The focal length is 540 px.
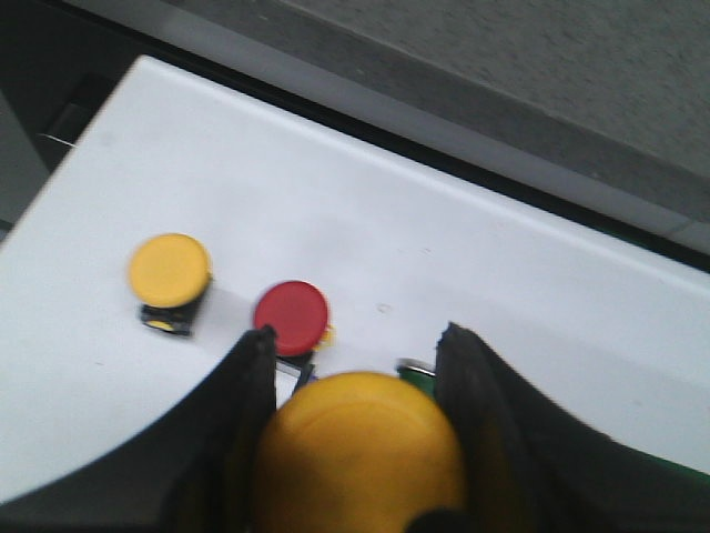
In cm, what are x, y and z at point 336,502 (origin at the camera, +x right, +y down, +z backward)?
(-0.3, 4.4, -9.3)

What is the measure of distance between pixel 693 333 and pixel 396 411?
1.223 ft

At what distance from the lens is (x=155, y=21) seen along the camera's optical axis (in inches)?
14.84

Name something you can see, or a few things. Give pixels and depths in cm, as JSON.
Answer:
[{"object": "white table", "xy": [466, 279], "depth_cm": 37.4}, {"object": "yellow button", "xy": [361, 439], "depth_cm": 9.7}]

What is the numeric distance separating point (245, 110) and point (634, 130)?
257 mm

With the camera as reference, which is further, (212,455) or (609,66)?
(609,66)

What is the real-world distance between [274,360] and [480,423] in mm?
49

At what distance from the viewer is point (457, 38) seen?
330mm

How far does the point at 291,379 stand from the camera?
326 mm

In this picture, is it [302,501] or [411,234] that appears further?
[411,234]

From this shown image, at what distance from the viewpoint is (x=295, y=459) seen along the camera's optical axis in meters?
0.098

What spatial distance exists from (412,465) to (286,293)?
7.13 inches

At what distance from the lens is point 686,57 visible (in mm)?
364

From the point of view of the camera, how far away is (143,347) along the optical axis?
0.320 m

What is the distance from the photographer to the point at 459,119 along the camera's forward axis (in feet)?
1.154

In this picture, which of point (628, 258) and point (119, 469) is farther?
point (628, 258)

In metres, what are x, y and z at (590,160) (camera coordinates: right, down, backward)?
(0.147, -0.051, -0.344)

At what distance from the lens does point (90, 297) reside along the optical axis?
0.325m
